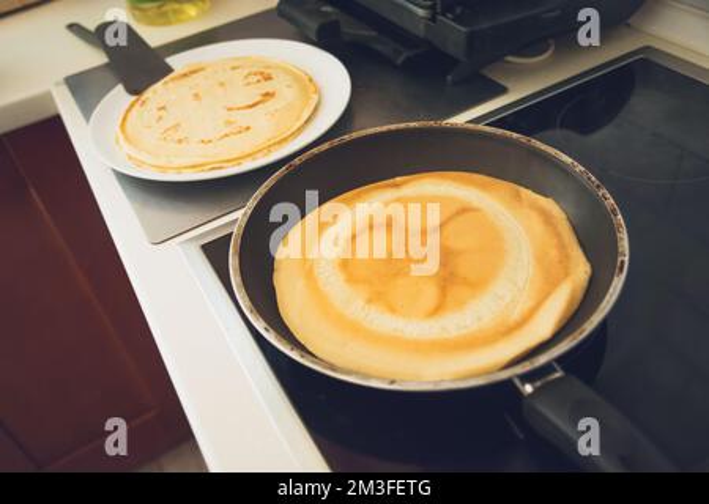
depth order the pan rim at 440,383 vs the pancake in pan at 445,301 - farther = pancake in pan
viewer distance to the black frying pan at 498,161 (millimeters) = 698
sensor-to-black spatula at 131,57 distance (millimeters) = 949
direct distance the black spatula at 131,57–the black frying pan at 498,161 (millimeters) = 431
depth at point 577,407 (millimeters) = 519
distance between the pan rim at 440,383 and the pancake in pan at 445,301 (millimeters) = 92
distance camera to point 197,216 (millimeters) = 748
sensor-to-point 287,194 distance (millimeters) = 684
